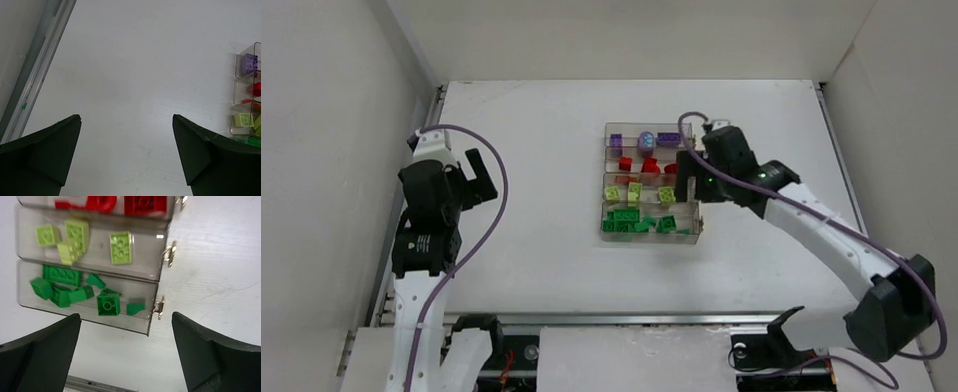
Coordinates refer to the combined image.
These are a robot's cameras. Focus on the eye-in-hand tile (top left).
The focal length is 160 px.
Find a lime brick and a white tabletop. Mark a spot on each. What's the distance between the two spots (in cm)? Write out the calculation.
Lime brick: at (244, 120), depth ≈ 38.3 cm
White tabletop: at (134, 61), depth ≈ 41.1 cm
Difference across the image ≈ 30.4 cm
Depth difference = 41.1 − 38.3 = 2.8 cm
Distance = √(difference across the image² + depth difference²) = √(30.4² + 2.8²) = 30.5 cm
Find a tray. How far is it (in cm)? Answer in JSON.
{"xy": [236, 65], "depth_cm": 44.0}
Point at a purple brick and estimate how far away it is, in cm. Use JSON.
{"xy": [248, 65], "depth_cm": 42.2}
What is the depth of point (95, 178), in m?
0.339
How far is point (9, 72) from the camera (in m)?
0.395
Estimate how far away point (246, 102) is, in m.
0.416
